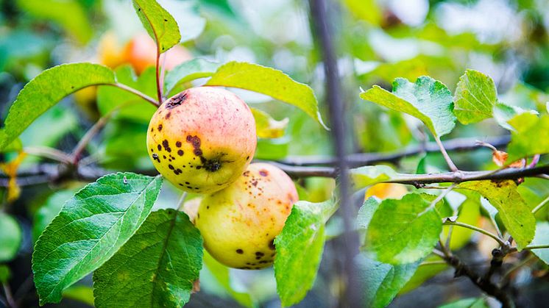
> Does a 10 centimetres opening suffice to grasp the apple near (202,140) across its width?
Yes
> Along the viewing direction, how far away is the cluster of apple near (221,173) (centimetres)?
Around 40.4 centimetres
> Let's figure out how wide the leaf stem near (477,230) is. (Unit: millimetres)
Around 2 millimetres
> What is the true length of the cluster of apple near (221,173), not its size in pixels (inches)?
Around 4.3 inches
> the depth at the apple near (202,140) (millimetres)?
Around 390 millimetres
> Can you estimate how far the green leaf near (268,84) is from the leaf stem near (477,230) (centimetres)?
Around 15.1 centimetres
